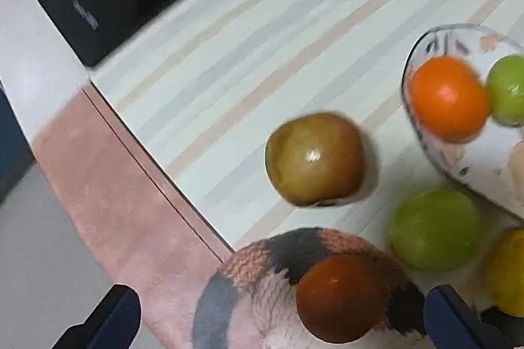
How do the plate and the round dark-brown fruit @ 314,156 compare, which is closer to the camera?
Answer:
round dark-brown fruit
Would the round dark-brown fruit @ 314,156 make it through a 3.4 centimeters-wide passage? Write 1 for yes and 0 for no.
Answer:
0
